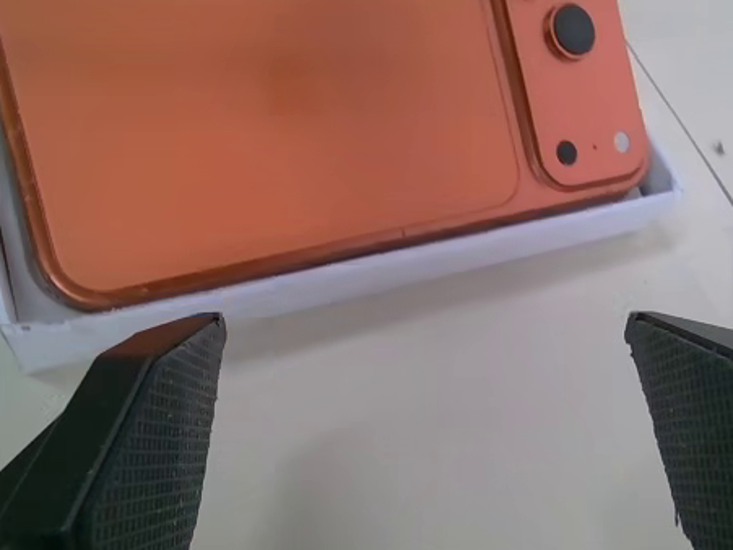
Q1. Tell me by how much the spot at (373, 423) is farther from the camera than the spot at (711, 412). Round it.
A1. 7 cm

Q2. distance from the spot at (324, 456) to the spot at (555, 196)? Round it.
A2. 9 cm

Q3. is the spot at (324, 456) behind the spot at (566, 46) depth-wise
Return a boolean.
A3. False

Q4. How far apart are the spot at (160, 303) and the spot at (373, 423) in real space, point to point? Round it.
A4. 5 cm

Q5. Now find how far the spot at (711, 412) is from the spot at (501, 181). Round it.
A5. 10 cm

